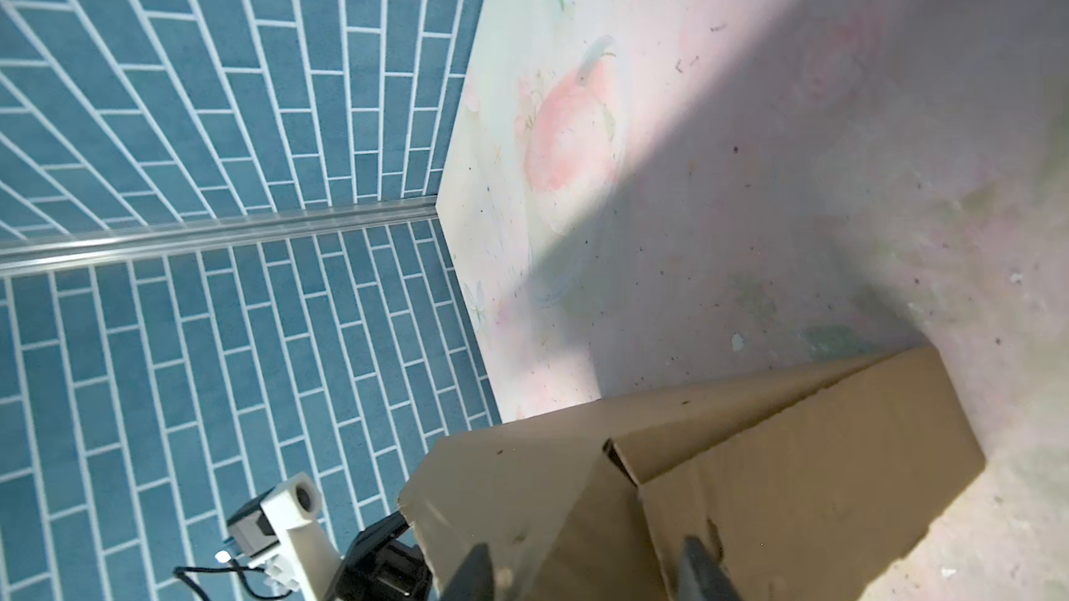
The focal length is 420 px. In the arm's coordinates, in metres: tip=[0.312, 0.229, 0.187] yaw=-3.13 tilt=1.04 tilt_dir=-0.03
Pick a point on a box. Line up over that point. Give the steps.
Box: at (806, 466)
Going straight down, the gripper lands at: (577, 561)
Gap right in the image ≈ 0.008 m
Gap up in the image ≈ -0.003 m
Image right, in the arm's axes = (cos(yaw), sin(yaw)) = (cos(-3.13), sin(-3.13)) = (-1.000, -0.012)
Image up, in the arm's axes = (-sin(yaw), cos(yaw)) = (0.012, -1.000)
Move = gap right · image right + gap up · image up = 0.008 · (-1.000, -0.012) + (-0.003) · (0.012, -1.000) = (-0.008, 0.003) m
Goal = tip + move = (0.312, 0.229) + (-0.008, 0.003) = (0.304, 0.232) m
Length of the move = √((-0.008)² + 0.003²) = 0.009 m
Lined up already (within 0.02 m)? 0.009 < 0.02, so yes
